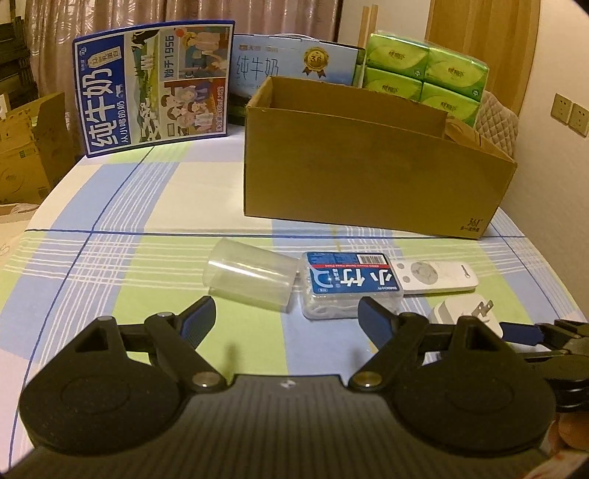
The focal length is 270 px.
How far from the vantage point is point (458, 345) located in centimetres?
7.1

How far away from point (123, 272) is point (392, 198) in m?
0.291

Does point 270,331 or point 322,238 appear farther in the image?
point 322,238

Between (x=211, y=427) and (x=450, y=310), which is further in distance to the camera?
(x=450, y=310)

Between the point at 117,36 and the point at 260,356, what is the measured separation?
1.555 ft

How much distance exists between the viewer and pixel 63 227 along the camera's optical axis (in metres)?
0.258

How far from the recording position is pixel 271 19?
3.404ft

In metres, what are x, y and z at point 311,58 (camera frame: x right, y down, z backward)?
(0.042, -0.309, -0.411)

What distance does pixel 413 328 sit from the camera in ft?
0.284

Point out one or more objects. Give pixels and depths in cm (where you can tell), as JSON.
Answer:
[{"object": "floss box", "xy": [348, 284], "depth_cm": 21.0}, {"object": "clear cup", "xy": [250, 275]}, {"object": "adapter", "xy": [455, 306]}]

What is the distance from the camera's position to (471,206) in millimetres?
290

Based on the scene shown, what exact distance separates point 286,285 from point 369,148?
15.1cm

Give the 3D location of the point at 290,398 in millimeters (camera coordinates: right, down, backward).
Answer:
(1, 37, -54)

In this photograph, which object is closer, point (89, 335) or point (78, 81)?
point (89, 335)

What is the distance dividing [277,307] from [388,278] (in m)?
0.097

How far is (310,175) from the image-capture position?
27.3cm

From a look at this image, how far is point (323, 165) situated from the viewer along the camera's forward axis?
0.265m

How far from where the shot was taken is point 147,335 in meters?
0.085
